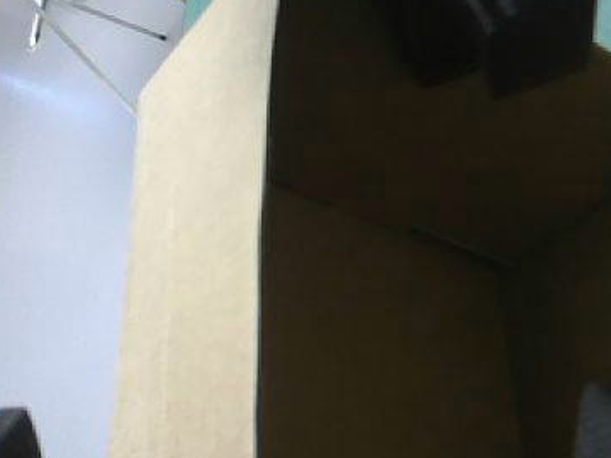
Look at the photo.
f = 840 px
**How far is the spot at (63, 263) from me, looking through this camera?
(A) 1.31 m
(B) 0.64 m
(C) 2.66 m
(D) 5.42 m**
(C)

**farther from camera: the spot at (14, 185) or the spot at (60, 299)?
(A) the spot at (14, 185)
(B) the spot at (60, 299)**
(A)

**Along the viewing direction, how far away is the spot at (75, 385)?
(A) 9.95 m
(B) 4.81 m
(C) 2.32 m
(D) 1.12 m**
(C)

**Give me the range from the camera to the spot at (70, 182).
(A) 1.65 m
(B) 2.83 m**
(B)

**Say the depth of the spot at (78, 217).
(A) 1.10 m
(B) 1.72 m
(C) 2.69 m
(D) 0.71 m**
(C)

